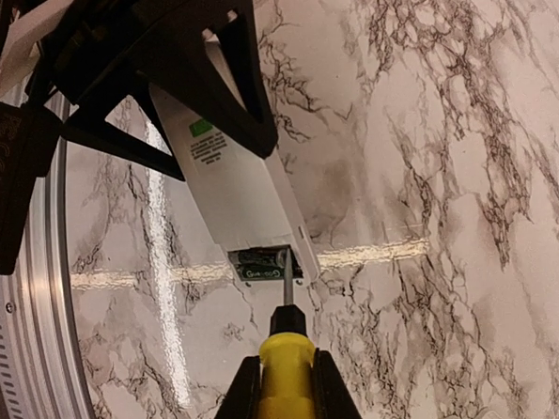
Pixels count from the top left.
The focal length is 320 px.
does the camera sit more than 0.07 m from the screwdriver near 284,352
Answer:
Yes.
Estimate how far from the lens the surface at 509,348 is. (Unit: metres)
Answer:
0.228 m.
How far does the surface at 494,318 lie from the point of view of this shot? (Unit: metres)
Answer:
0.232 m.
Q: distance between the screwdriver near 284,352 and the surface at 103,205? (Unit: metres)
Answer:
0.224 m.
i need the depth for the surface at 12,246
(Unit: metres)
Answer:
0.069 m.
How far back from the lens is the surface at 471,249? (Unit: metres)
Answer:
0.240 m.
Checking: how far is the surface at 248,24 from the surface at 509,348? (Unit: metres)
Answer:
0.323 m.
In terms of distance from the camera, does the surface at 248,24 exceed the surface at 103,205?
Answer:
No.
